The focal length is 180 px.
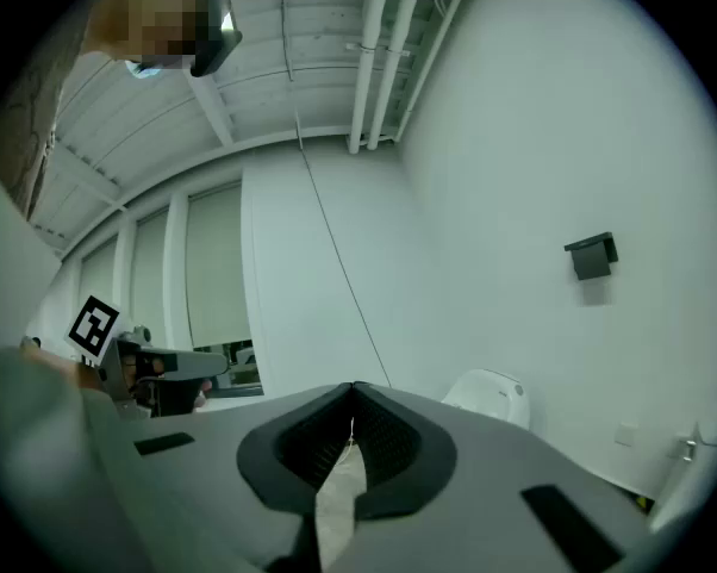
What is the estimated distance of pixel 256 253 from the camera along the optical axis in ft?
4.450

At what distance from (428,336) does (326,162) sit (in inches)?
73.34

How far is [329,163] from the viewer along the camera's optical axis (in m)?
1.567

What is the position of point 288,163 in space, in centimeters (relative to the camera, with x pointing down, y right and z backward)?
(-122.7, -68.8, -152.7)

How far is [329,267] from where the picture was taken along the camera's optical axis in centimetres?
138.9

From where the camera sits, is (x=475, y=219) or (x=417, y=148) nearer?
(x=475, y=219)

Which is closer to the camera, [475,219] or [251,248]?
[475,219]

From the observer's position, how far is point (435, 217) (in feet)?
4.546

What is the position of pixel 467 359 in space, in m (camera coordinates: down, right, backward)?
(0.574, 0.868, -1.248)

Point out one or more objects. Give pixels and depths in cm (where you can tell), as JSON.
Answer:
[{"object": "white toilet", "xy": [493, 398], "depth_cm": 64.0}, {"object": "dark box", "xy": [592, 256]}]

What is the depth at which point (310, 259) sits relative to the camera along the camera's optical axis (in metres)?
1.385

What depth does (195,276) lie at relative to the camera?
1.416 m

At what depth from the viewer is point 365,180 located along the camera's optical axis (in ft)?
5.147

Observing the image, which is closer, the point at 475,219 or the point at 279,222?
the point at 475,219

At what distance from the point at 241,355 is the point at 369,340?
1.229 metres

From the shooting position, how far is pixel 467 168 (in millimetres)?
916

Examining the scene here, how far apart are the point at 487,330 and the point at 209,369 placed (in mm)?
1352

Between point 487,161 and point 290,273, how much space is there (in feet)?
4.947
